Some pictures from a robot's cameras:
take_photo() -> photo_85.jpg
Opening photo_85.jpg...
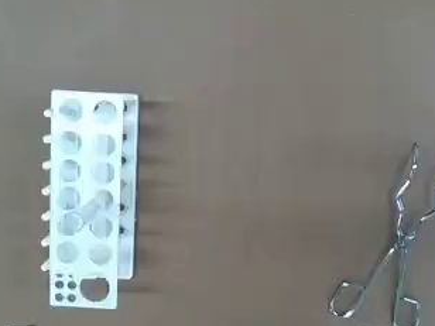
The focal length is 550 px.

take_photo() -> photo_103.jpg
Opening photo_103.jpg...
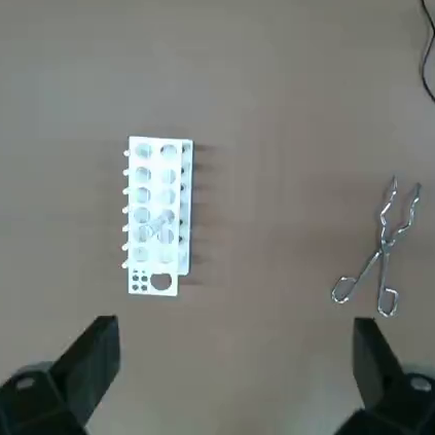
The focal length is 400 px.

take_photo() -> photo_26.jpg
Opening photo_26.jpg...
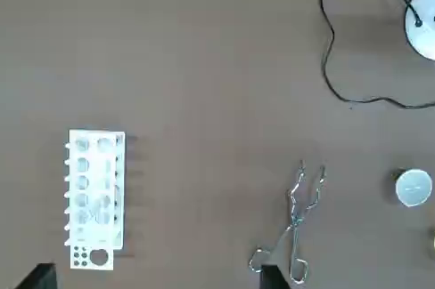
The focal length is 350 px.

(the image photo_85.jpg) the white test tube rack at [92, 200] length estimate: 0.22 m
